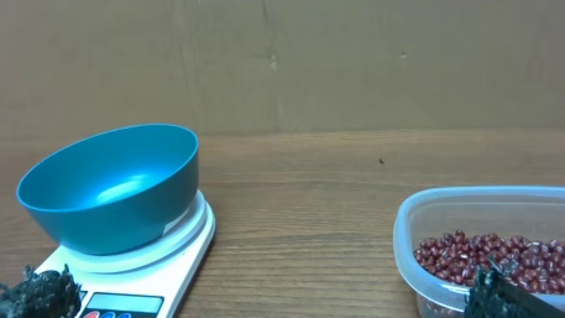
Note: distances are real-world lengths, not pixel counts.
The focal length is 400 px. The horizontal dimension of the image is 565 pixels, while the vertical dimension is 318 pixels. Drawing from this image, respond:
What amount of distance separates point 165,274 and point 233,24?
38.8cm

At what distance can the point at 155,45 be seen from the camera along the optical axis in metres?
0.635

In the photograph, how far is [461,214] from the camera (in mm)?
323

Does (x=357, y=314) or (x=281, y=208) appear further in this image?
(x=281, y=208)

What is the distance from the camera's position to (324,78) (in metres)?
0.599

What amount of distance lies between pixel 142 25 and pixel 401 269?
0.548 meters

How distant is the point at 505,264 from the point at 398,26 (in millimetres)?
363

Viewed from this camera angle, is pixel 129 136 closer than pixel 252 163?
Yes

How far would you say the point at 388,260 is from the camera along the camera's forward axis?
0.365 m

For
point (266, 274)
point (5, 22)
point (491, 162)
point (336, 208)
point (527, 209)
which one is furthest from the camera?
point (5, 22)

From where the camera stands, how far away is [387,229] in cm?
40.4

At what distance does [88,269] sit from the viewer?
35.2 centimetres

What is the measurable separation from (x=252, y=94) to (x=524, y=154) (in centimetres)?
38.6

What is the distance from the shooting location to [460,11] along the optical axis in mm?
518

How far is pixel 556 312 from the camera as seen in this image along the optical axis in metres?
0.074

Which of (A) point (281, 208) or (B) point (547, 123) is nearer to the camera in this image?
(A) point (281, 208)

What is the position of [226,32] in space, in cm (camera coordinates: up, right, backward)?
(19.1, -8.4, -60.0)

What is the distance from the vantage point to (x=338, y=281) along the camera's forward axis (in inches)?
13.79

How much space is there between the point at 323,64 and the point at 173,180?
332 millimetres

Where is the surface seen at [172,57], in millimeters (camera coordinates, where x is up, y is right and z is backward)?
(163, -177, -637)

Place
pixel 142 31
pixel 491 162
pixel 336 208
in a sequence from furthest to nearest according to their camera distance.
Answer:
1. pixel 142 31
2. pixel 491 162
3. pixel 336 208

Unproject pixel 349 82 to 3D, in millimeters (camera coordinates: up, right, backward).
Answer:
(114, 99, -594)

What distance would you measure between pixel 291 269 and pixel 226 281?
0.059 meters
